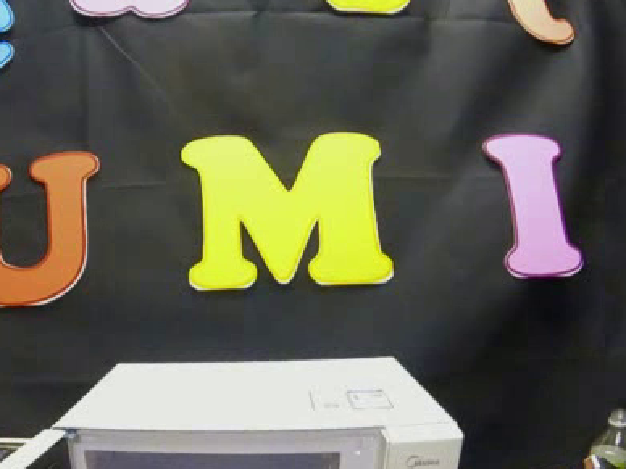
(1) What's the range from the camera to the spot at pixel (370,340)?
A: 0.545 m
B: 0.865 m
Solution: B
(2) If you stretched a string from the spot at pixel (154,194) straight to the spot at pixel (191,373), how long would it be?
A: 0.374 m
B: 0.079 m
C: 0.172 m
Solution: A
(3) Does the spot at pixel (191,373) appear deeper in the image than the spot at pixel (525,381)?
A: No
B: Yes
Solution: A
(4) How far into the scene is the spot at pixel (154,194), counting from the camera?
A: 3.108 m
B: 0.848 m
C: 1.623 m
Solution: B
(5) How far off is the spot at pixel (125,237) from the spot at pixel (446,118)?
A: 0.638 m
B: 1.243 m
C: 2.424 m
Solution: A
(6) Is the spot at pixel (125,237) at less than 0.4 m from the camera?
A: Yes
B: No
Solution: B
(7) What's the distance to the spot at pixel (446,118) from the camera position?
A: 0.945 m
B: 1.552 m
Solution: A
